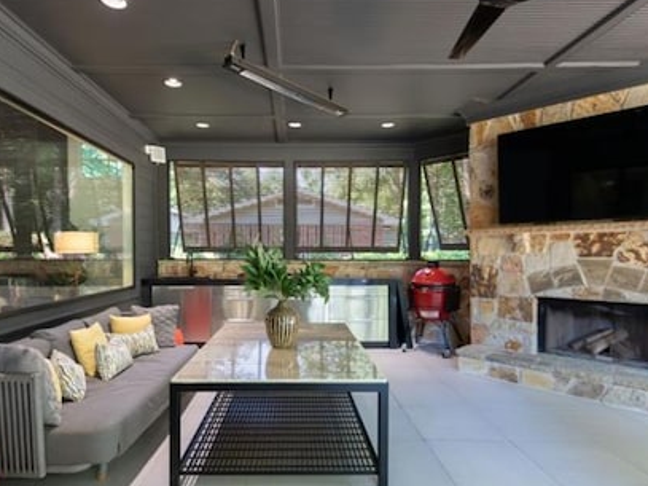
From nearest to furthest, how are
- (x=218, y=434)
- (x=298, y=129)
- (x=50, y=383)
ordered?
(x=50, y=383), (x=218, y=434), (x=298, y=129)

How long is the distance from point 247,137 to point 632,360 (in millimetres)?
5078

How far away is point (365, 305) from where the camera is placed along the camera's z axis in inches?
233

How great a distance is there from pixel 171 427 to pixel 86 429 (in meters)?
0.45

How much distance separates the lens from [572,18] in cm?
302

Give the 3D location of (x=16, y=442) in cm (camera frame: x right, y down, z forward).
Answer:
(-159, 103, 215)

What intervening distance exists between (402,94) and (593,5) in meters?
1.81

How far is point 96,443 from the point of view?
2247 mm

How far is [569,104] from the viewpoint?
4376mm

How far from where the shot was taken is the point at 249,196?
21.1ft

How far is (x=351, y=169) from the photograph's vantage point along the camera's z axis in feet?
21.2

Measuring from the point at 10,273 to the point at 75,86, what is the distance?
180 centimetres

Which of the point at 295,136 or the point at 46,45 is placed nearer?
the point at 46,45

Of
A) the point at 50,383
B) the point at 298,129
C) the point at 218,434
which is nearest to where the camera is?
the point at 50,383

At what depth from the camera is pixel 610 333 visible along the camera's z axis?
14.2ft

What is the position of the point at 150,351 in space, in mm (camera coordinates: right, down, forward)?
(-1571, 982, 3824)

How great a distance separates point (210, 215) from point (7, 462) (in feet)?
15.0

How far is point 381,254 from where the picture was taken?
6535 millimetres

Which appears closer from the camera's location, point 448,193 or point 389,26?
point 389,26

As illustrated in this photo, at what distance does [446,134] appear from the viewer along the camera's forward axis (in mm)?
5938

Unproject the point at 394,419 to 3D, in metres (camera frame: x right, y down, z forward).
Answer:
(0.55, 1.40, 3.37)

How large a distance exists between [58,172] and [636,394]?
5.27 meters

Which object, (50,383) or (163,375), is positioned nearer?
(50,383)
